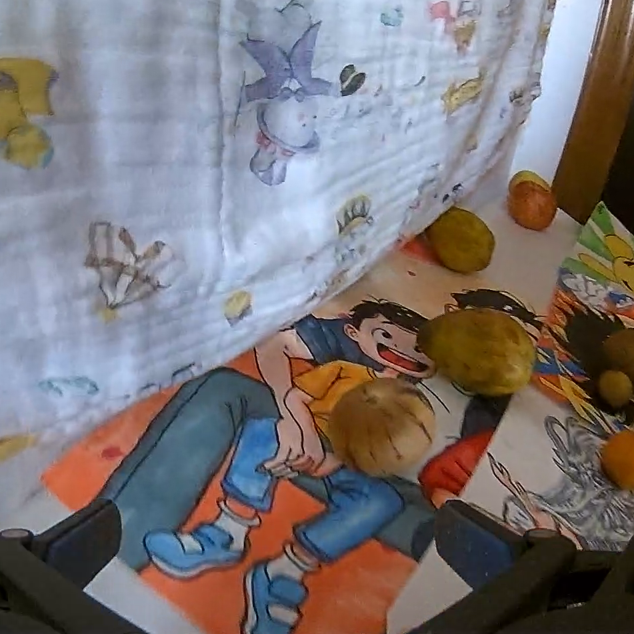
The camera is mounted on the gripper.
### Jaw opening for the tan striped fruit at <382, 427> in inches? Answer in JSON.
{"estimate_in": 1.9}

### Please compute the straight-line distance between the greenish mango-like fruit at <479, 353> and the tan striped fruit at <382, 427>. (in inches) Answer in JSON.
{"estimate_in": 3.8}

### Work out how far the tan striped fruit at <382, 427> is from the camera's viewpoint. (in inches) Answer in JSON.
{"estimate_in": 8.3}

